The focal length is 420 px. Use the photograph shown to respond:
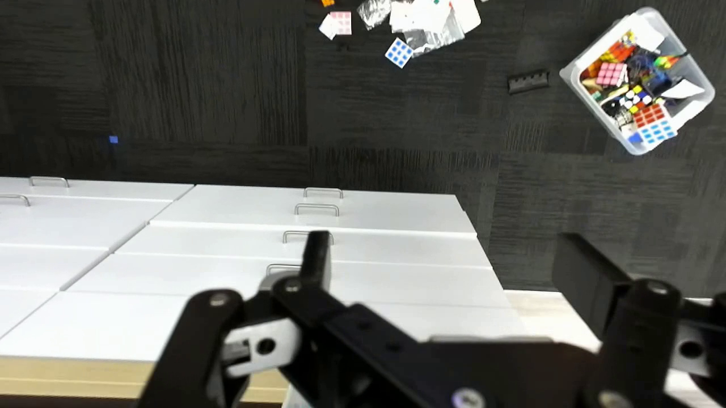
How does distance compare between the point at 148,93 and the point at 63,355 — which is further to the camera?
the point at 148,93

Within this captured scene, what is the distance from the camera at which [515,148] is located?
4.434 feet

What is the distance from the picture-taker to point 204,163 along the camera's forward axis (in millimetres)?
1385

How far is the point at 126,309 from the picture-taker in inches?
26.48

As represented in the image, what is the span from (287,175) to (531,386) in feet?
4.436

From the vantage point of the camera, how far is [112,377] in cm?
54.7

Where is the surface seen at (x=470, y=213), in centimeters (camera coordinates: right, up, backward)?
(36.2, -2.7, -143.4)

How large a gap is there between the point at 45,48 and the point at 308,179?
0.877 metres

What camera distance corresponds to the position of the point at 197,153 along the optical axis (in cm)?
137.2

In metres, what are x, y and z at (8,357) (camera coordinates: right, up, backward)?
(-0.481, -0.205, -0.561)

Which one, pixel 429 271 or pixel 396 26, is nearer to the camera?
pixel 429 271

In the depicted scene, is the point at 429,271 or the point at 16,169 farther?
the point at 16,169

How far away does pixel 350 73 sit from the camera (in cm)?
127.6

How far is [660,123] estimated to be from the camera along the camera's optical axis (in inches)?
47.84

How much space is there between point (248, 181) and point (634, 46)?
4.030 ft

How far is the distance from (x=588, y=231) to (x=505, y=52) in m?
0.686

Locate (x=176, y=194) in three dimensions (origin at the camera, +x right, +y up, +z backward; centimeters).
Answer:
(-53.9, 3.2, -119.1)

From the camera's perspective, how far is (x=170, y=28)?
1.234m

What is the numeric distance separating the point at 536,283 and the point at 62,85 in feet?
5.634

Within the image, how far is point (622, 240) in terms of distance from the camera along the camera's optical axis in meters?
1.458

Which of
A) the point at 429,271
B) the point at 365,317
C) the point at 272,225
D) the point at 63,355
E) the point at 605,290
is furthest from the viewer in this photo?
the point at 272,225

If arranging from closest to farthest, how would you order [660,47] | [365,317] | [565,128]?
[365,317] → [660,47] → [565,128]

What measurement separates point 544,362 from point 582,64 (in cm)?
133.3
